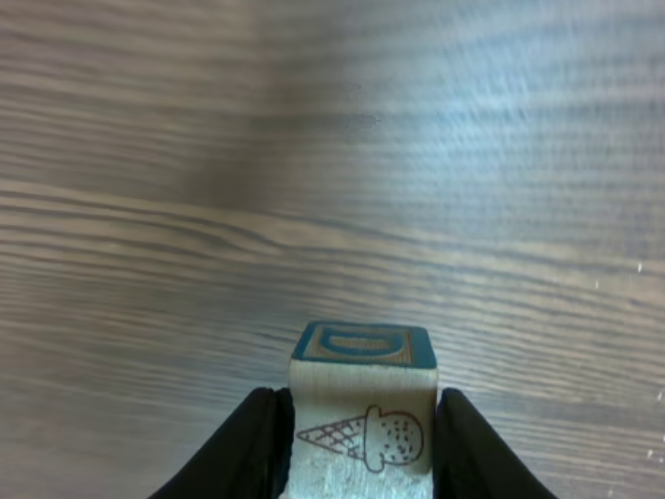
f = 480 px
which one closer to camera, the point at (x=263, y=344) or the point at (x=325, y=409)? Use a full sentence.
Depth-wise, of the point at (x=263, y=344) and the point at (x=325, y=409), the nearer is the point at (x=325, y=409).

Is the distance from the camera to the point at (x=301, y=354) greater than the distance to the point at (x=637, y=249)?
No

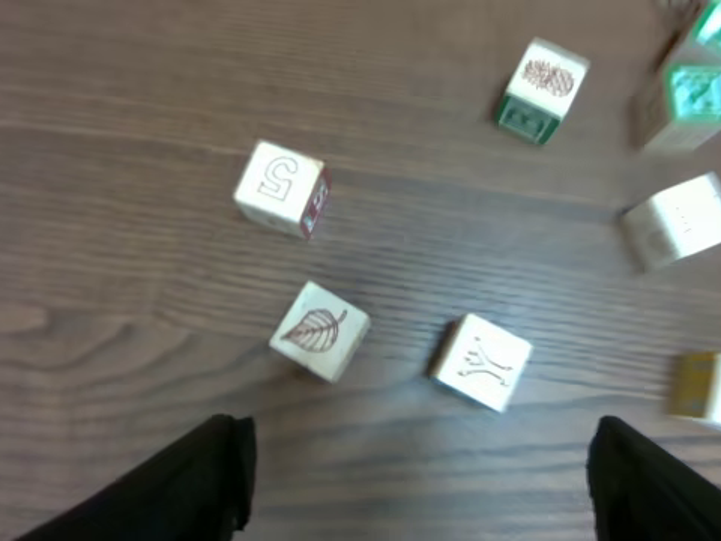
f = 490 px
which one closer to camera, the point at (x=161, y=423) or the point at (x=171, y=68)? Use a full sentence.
Depth-wise, of the point at (x=161, y=423) and the point at (x=171, y=68), the nearer is the point at (x=161, y=423).

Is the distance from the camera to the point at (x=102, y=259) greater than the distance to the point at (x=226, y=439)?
Yes

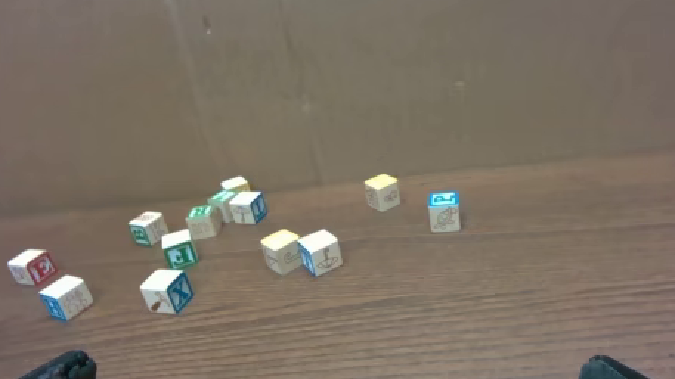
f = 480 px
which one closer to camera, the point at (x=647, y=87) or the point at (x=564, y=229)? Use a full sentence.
Depth-wise, of the point at (x=647, y=87) and the point at (x=564, y=229), the nearer is the point at (x=564, y=229).

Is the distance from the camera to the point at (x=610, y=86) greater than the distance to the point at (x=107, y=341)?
Yes

